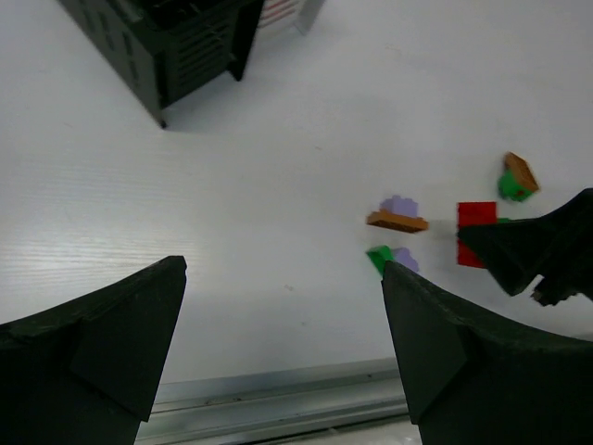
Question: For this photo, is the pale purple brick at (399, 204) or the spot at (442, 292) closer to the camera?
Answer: It looks like the spot at (442, 292) is nearer.

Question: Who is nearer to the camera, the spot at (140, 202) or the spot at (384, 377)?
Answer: The spot at (140, 202) is closer.

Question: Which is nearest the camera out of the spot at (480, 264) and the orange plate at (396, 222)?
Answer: The spot at (480, 264) is closer to the camera.

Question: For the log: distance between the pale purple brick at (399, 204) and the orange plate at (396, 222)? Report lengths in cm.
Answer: Somewhere around 2.1 centimetres.

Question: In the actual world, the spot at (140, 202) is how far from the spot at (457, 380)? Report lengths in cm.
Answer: They're about 33.5 centimetres apart.

